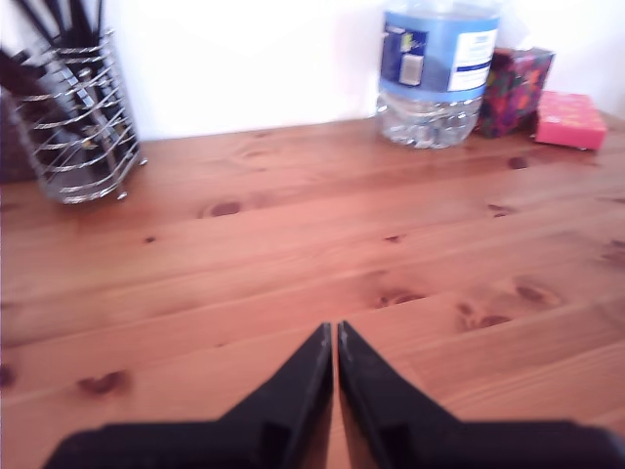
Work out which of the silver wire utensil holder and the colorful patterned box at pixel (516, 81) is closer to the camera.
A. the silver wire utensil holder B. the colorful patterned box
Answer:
A
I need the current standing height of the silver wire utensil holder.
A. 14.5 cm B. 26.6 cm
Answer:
A
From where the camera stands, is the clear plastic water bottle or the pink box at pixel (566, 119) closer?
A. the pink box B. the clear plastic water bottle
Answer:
B
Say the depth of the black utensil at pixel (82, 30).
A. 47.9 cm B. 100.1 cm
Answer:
A
